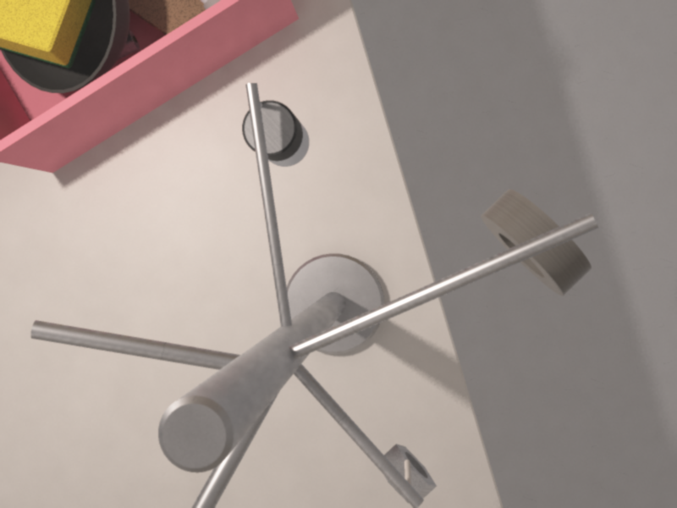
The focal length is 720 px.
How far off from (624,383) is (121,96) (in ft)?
3.62

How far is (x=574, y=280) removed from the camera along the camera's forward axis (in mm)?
354

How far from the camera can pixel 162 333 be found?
0.74 m

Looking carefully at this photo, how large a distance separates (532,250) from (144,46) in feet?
1.80

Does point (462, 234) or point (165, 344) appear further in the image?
point (462, 234)

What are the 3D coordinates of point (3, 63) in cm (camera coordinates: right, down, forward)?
(-34.7, -19.8, 75.0)

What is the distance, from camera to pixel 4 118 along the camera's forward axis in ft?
2.27

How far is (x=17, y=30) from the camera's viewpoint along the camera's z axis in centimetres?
62.2

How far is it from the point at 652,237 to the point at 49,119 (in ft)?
3.70

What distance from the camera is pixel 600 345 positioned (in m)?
1.38

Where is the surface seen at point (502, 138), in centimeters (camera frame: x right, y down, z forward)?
(31.5, -22.2, 139.1)

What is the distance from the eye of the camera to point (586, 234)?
138.1cm

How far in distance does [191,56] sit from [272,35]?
0.10 m

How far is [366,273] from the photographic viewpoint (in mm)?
712

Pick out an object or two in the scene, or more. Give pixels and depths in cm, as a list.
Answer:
- battery (279, 134): 42.7 cm

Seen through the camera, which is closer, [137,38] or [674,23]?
[137,38]

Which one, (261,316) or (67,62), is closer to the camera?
(67,62)

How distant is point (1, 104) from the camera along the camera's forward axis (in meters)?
0.70
